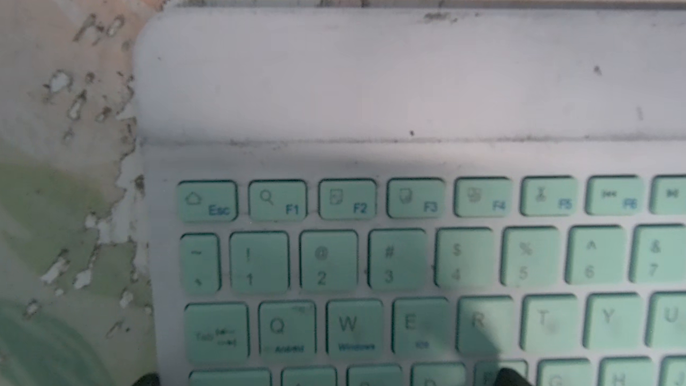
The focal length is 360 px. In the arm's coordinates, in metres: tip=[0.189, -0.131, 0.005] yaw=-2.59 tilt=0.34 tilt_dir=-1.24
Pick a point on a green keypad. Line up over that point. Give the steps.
Green keypad: pixel (326, 248)
Going straight down, the gripper lands at: (332, 365)
Error right in the picture ~ -0.002 m
Error up in the picture ~ 0.033 m
Picture right, in the arm's axes = (cos(yaw), sin(yaw)) = (cos(-2.59), sin(-2.59)) = (-0.852, -0.524)
Picture up, in the arm's axes = (-sin(yaw), cos(yaw)) = (0.524, -0.852)
Move = error right * picture right + error up * picture up = -0.002 * (-0.852, -0.524) + 0.033 * (0.524, -0.852) = (0.019, -0.027) m
New position = tip + move = (0.189, -0.131) + (0.019, -0.027) = (0.208, -0.158) m
Distance to move = sqrt(0.019**2 + (-0.027)**2) = 0.033 m
Lined up to begin with (within 0.02 m)? 0.033 >= 0.02, so no
